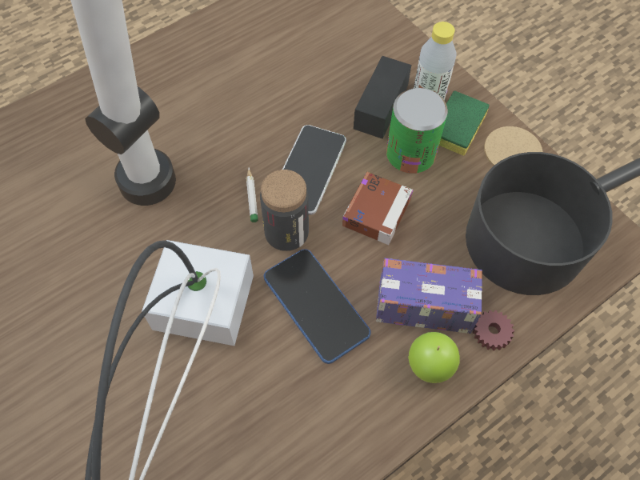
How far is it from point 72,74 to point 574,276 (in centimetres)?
82.0

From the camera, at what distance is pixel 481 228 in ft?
2.861

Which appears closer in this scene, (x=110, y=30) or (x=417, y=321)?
(x=110, y=30)

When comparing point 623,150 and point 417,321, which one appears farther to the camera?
point 623,150

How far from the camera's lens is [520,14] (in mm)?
2110

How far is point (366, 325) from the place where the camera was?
88.3cm

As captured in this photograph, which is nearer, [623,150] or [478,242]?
[478,242]

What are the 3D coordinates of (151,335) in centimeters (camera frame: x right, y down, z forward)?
(-21.8, 12.4, 88.3)

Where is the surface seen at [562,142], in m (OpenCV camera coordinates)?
(0.669, -0.270, 1.878)

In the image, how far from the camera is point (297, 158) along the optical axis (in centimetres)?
100.8

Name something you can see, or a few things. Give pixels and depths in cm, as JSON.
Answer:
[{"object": "bottle", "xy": [437, 60], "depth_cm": 96.6}, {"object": "box", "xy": [430, 295], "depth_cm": 84.1}]

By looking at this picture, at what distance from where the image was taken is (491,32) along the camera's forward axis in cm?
207.4

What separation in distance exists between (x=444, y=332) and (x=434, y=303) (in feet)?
0.232

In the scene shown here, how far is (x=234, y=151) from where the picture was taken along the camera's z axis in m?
1.023

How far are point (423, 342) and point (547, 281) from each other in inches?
7.32

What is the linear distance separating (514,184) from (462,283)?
8.12 inches

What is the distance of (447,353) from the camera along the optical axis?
816 millimetres

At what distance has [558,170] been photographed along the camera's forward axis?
0.927 meters
